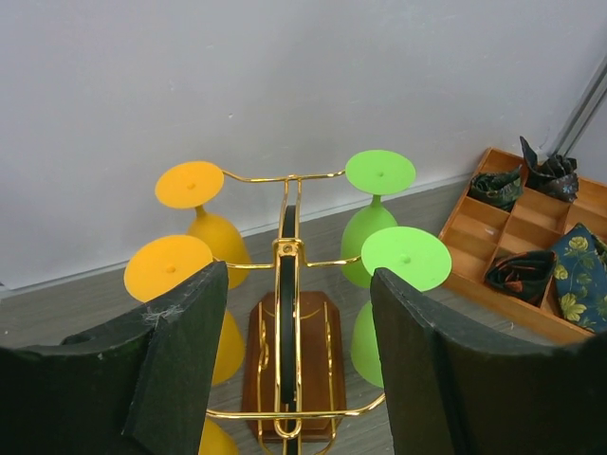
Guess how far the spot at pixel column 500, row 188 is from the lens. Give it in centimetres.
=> 66
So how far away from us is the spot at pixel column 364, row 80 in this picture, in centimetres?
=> 56
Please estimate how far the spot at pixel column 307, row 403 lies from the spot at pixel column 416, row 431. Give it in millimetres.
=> 435
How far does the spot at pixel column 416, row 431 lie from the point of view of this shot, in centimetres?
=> 9
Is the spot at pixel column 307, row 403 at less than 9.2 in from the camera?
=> no
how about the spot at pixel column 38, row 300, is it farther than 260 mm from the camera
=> yes
